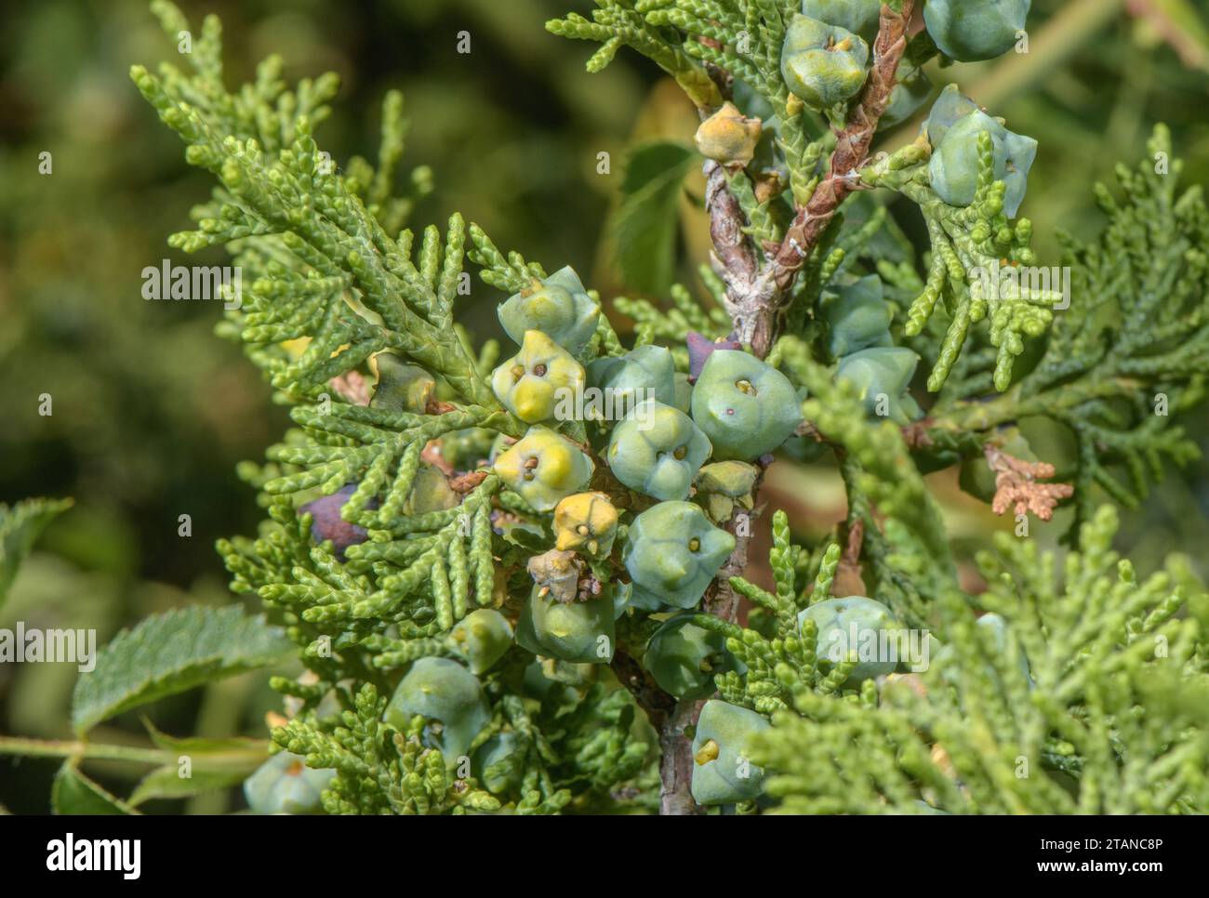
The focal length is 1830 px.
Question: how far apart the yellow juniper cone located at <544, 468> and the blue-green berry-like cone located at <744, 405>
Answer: 0.7 inches

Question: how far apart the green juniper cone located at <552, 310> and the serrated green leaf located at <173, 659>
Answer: 2.8 inches

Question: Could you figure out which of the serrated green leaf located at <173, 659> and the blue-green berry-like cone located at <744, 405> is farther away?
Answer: The serrated green leaf

